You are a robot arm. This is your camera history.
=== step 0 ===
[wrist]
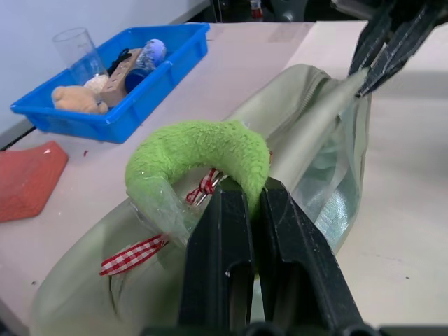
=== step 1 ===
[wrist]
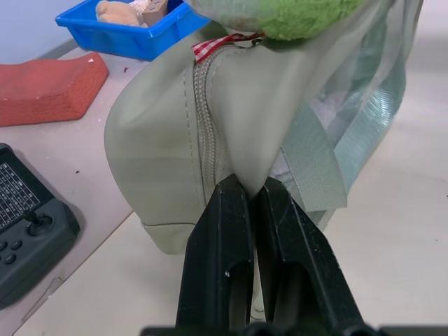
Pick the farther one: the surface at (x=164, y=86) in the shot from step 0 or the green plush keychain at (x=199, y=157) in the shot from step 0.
Looks like the surface at (x=164, y=86) in the shot from step 0.
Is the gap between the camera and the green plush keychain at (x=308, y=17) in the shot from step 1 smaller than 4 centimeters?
No.
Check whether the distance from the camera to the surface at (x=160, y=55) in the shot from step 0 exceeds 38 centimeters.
Yes.
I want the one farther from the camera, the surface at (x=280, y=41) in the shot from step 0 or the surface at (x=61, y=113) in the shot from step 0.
The surface at (x=280, y=41) in the shot from step 0 is more distant.
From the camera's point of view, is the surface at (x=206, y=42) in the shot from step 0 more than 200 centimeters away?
No.
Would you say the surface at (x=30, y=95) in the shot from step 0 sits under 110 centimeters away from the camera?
Yes.
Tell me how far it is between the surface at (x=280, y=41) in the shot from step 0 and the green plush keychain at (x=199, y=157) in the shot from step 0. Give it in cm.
Roughly 59.4 centimeters in a straight line.
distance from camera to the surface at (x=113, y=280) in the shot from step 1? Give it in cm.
22.1 centimeters, roughly.
